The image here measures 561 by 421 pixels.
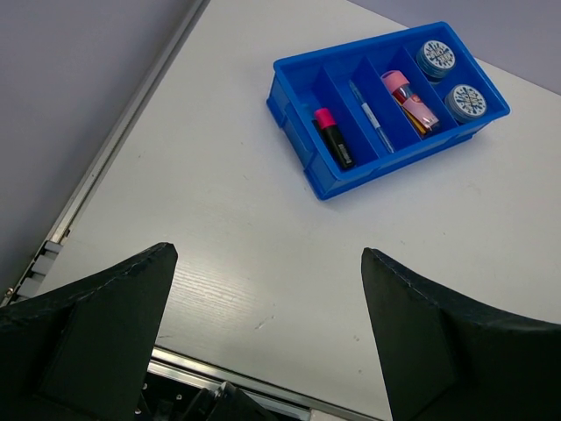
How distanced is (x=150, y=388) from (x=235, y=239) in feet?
0.66

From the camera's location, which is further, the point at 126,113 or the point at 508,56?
the point at 508,56

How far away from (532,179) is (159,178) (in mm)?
641

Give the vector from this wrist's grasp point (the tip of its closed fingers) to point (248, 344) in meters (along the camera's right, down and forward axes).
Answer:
(-0.033, 0.145, 0.275)

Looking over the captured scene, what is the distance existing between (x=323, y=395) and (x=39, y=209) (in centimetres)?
41.6

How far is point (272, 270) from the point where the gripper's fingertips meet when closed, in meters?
0.32

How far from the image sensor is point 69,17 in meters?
0.36

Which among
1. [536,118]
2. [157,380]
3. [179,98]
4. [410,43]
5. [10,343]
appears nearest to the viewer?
[10,343]

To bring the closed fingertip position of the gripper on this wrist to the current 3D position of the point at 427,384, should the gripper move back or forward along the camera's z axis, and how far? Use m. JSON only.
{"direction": "back", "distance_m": 0.068}

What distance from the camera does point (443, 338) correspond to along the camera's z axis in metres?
0.07

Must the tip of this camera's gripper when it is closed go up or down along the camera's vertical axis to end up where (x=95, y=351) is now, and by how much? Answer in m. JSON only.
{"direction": "down", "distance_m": 0.019}

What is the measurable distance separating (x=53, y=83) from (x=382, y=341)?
41.6 centimetres

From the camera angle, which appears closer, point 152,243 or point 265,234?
point 152,243

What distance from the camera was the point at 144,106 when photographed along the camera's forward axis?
507 mm

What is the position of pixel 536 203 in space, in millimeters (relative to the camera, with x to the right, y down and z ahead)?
(453, -17, 601)

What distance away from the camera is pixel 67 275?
1.333ft

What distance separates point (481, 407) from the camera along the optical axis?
6.4 centimetres

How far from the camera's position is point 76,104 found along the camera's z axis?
0.42 meters

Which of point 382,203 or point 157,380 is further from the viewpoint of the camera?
point 382,203

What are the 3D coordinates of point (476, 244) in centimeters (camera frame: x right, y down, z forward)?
(31.3, 4.9, 54.6)

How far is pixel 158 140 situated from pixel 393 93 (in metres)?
0.39

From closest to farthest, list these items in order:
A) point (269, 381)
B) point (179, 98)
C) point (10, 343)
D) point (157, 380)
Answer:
point (10, 343)
point (157, 380)
point (269, 381)
point (179, 98)

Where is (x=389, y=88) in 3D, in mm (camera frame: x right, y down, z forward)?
(183, -211, 575)

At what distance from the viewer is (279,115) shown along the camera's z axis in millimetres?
529

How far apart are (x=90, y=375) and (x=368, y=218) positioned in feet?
1.55

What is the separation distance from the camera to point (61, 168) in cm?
43.3

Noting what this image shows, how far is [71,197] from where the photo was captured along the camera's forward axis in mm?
457
